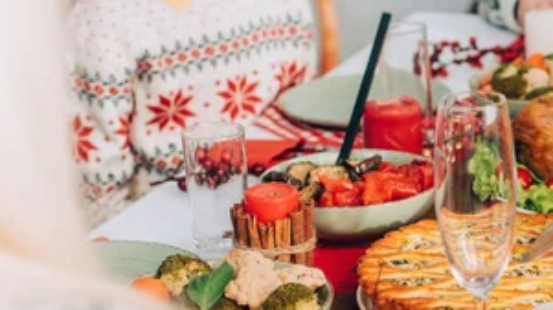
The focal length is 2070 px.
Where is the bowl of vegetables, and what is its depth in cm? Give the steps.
Position in the image: (361, 191)
Edge pixels: (261, 178), (432, 195)
Size in pixels = √((432 − 261)² + (195 − 178)²) = 172 px
True size ≈ 18.4 cm
Distance from the camera = focal length × true size / size in pixels = 2070 × 18.4 / 172 = 221.4 cm
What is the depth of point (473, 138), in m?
1.790
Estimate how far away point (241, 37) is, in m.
3.220
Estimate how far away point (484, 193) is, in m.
1.799
